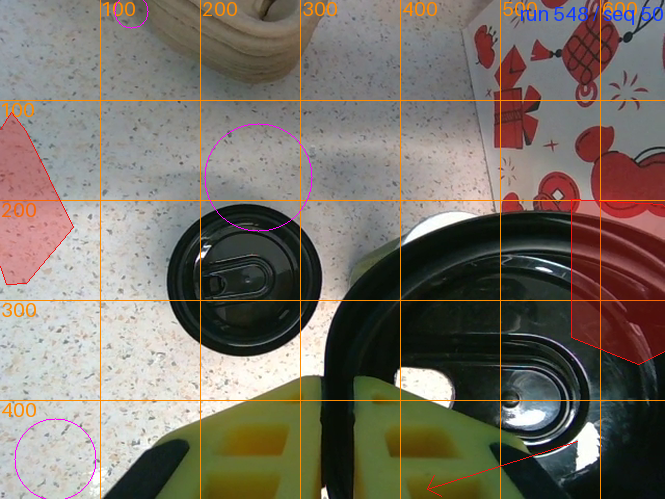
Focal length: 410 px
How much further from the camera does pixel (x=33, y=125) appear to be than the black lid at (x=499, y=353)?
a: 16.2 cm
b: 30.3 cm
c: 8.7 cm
a
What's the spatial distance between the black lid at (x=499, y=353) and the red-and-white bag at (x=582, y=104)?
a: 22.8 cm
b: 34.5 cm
a
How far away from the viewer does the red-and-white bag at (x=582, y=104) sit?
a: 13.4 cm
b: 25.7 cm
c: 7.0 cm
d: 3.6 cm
b
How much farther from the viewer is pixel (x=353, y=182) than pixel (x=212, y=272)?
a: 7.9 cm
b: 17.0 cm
a
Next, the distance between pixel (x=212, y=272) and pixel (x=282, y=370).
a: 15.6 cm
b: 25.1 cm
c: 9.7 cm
c
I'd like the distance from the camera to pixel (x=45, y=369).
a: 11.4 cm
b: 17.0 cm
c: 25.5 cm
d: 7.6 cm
c
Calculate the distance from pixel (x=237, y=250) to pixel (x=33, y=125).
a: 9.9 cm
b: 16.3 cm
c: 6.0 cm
b
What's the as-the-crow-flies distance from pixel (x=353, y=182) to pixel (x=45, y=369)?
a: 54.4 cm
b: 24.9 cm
b
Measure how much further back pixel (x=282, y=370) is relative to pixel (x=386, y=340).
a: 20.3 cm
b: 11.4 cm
a
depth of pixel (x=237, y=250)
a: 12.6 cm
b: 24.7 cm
b
